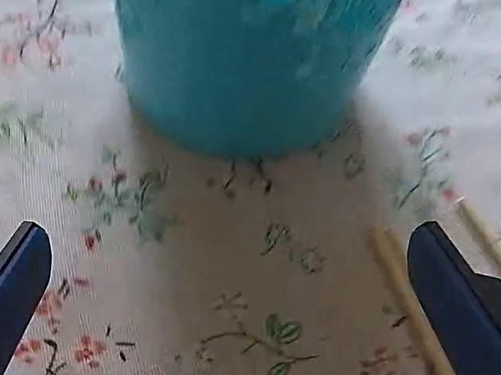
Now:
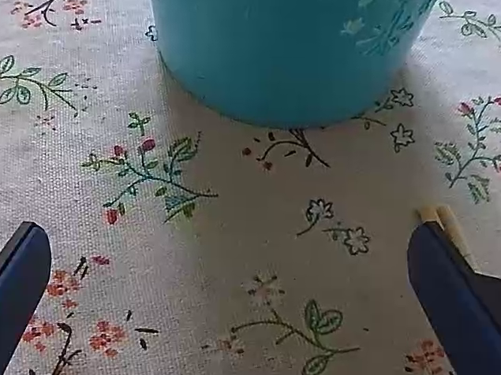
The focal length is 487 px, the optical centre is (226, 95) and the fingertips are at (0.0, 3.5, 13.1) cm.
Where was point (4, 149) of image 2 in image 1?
out of view
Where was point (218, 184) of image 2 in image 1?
[186, 212]
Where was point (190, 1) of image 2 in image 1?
[158, 48]
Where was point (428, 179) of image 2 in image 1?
[377, 203]
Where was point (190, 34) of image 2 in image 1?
[158, 77]
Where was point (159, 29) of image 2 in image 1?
[129, 71]
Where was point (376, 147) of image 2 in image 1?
[329, 176]
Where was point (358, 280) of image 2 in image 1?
[314, 296]
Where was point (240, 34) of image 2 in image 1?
[204, 77]
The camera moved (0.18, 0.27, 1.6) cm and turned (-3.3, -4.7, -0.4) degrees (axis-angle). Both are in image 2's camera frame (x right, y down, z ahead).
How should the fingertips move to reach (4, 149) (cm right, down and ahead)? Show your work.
In image 1: out of view, so can't triangulate
Depth ≈ 15.3 cm
Right of the camera ≈ -7.6 cm
Down from the camera ≈ 1.8 cm
Offset = (right, down, depth) - fingertips = (-7.6, 1.8, 15.3) - (0.0, 3.5, 13.1) = (-7.6, -1.7, 2.2) cm
Would closing now pinch that exact spot? no
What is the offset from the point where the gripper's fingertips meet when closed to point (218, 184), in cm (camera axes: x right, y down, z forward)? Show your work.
In image 1: (186, 212)
Lens distortion: small
Without the rotation = (186, 212) rotated by (3.3, 4.7, 0.4) degrees = (226, 182)
Parallax in x = 226 - 218 = 8 px, too small to triangulate
Depth ≈ 15.1 cm
Right of the camera = (x - centre x) · depth / focal length = (218 - 226) · 15.1 / 487 = -0.2 cm
Down from the camera = (y - centre y) · depth / focal length = (184 - 95) · 15.1 / 487 = 2.8 cm
Offset = (right, down, depth) - fingertips = (-0.2, 2.8, 15.1) - (0.0, 3.5, 13.1) = (-0.2, -0.7, 2.0) cm
Would closing now pinch that exact spot? no
